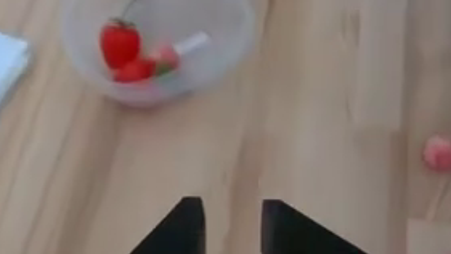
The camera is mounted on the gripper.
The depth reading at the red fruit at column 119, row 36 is 48.7 cm.
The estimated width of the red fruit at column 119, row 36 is 3.8 cm.
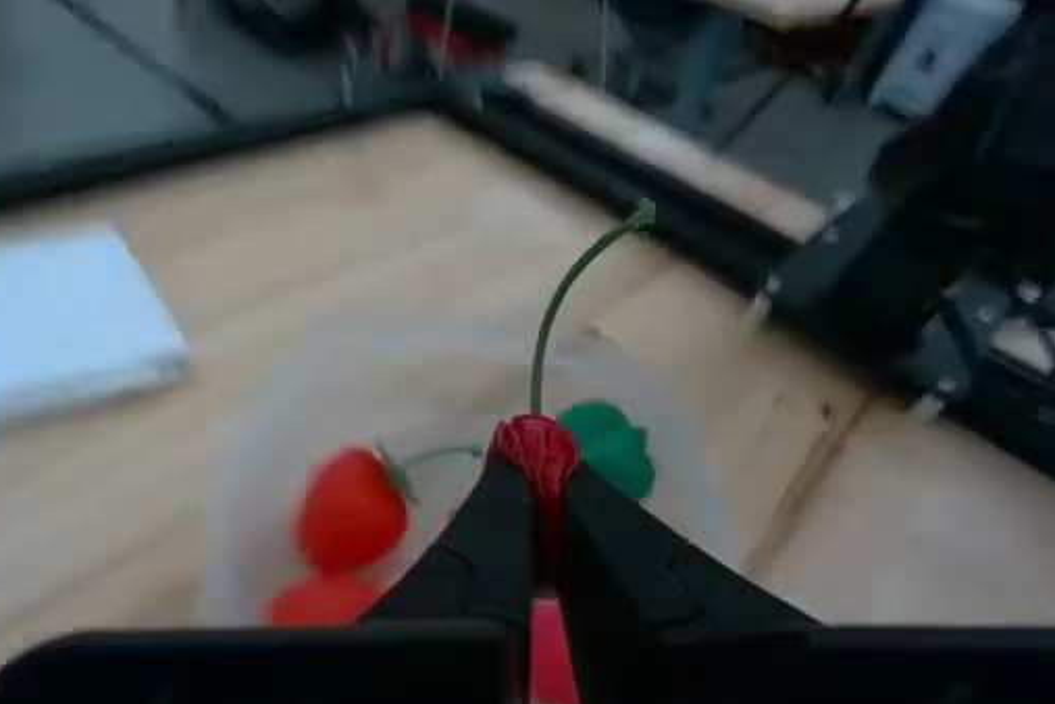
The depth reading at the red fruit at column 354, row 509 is 22.5 cm.
